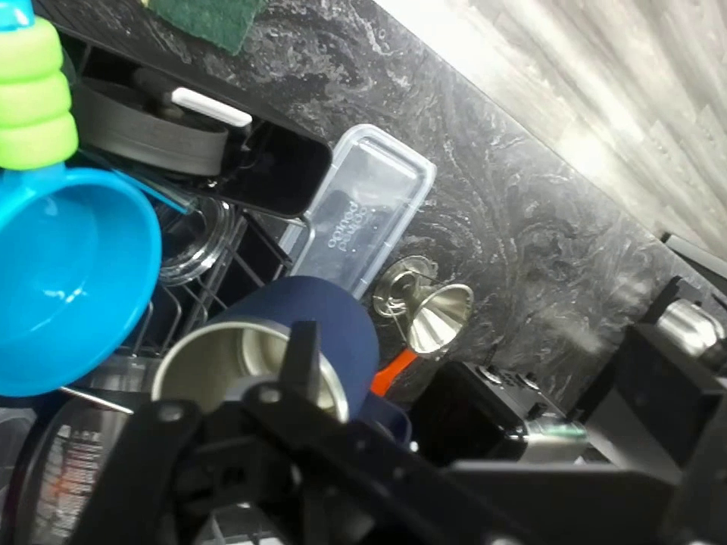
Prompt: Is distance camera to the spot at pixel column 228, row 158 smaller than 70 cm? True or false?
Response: True

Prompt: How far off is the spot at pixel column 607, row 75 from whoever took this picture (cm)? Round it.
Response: 218 cm

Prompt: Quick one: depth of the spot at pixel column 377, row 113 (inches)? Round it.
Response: 23 in

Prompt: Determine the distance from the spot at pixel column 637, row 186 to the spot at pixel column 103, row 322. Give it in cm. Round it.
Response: 300 cm

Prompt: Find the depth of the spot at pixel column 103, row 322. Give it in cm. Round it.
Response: 33 cm

